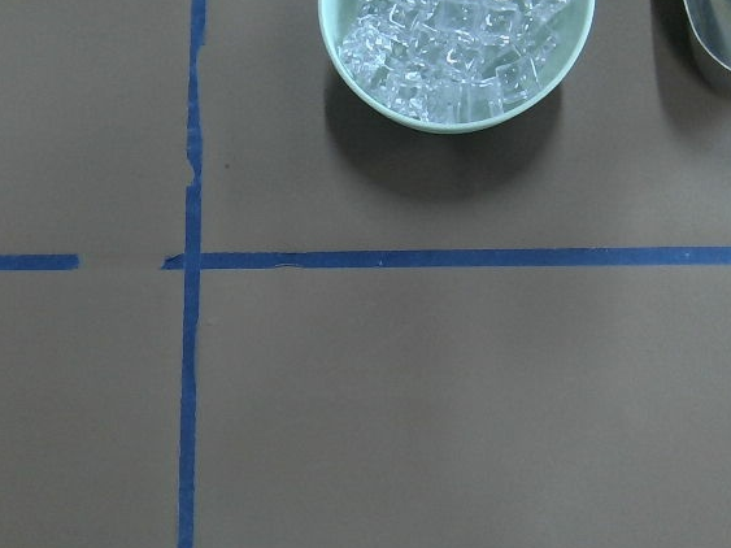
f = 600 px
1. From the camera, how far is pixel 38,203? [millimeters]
That's 374mm.
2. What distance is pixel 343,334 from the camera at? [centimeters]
It's roughly 34.9cm from the lens.
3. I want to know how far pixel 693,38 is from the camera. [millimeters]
The depth is 305mm.
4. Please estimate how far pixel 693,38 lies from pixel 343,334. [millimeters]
I get 243mm.
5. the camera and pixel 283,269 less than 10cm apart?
no
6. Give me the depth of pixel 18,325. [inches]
It's roughly 14.6in from the lens.
